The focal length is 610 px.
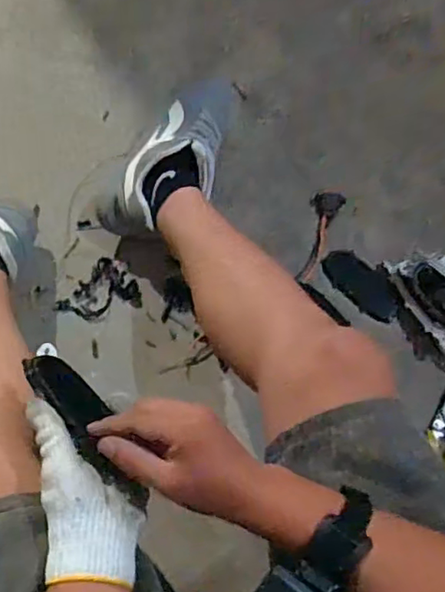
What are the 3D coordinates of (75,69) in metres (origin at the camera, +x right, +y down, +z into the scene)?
(-0.239, -0.352, 1.024)

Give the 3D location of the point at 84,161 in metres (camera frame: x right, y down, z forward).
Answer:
(-0.215, -0.200, 0.964)

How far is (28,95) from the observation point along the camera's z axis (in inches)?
39.77

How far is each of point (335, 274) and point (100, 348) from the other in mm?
367

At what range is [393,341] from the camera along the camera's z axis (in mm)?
923

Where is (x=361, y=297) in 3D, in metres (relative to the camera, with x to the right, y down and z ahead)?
(0.200, 0.009, 0.928)

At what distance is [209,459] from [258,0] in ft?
3.030

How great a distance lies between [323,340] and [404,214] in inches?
17.71

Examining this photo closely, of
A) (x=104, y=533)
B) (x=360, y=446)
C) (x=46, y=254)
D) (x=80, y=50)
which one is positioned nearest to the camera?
(x=104, y=533)

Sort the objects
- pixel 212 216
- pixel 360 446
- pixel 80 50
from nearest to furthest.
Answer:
pixel 360 446 → pixel 212 216 → pixel 80 50

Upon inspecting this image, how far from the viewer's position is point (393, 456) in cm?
49.2

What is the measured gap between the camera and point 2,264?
0.801 metres

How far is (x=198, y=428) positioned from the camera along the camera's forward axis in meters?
0.449

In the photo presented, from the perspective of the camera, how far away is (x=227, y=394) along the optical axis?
847 millimetres

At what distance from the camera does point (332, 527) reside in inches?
16.40

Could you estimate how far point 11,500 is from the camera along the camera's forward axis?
0.479m

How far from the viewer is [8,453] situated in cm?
53.1

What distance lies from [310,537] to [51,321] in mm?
553

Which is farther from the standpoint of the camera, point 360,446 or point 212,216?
point 212,216

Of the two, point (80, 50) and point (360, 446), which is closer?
point (360, 446)

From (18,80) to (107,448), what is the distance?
771mm

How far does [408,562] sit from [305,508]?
0.277 ft
